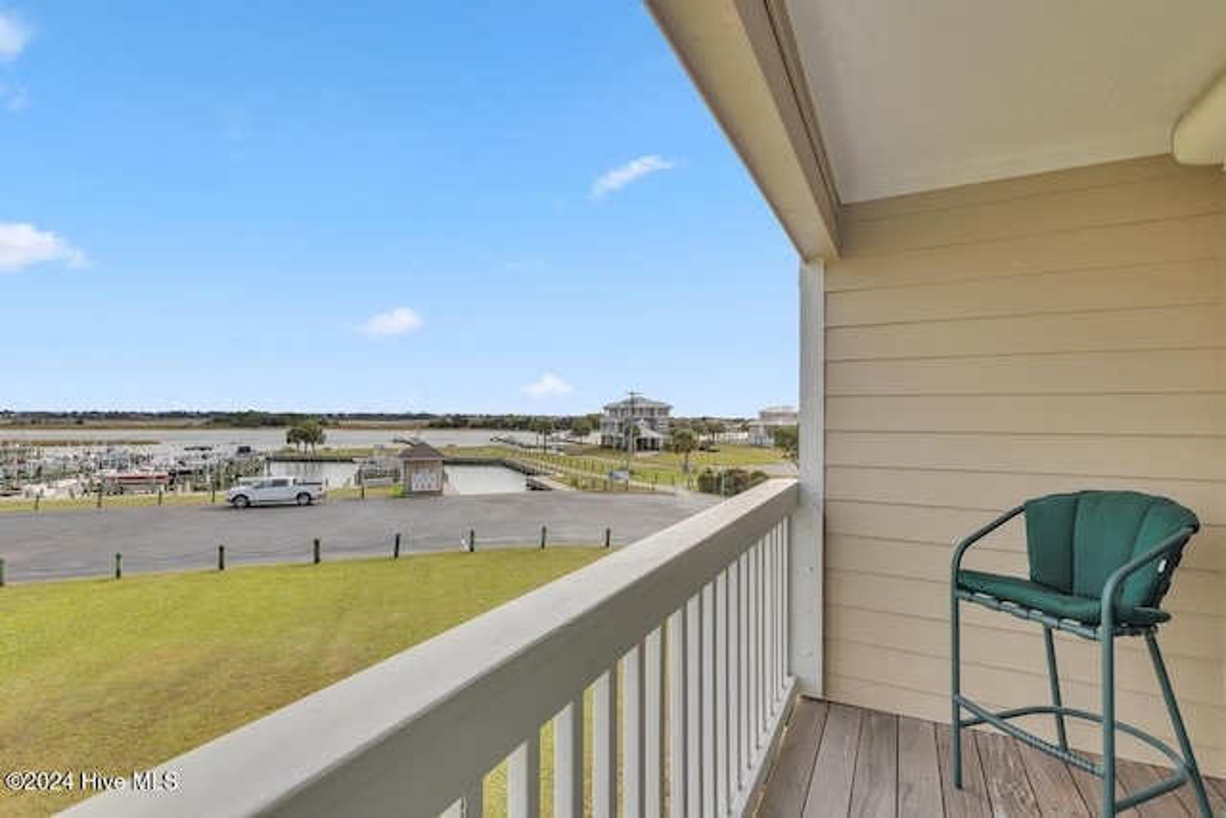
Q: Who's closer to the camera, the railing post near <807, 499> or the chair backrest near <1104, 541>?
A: the chair backrest
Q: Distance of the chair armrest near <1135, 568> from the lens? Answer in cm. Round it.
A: 201 cm
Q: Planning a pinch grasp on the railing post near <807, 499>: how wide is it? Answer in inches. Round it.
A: 4 in
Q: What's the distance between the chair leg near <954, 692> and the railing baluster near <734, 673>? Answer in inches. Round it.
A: 35 in
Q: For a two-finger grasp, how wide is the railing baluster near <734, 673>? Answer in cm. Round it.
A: 4 cm
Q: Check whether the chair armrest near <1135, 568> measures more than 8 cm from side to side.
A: no
